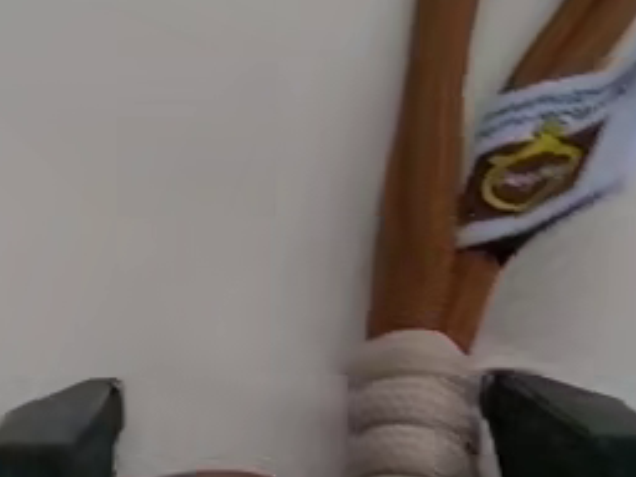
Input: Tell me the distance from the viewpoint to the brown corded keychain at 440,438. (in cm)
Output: Approximately 9.7 cm.
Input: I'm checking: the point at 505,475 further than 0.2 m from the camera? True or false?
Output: False.
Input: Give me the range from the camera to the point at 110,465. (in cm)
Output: It's about 9.0 cm away.
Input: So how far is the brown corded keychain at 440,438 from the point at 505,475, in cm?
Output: Around 0.8 cm.
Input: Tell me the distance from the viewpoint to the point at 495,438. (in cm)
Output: Depth: 9.5 cm.
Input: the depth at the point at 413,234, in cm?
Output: It's roughly 10.7 cm from the lens.
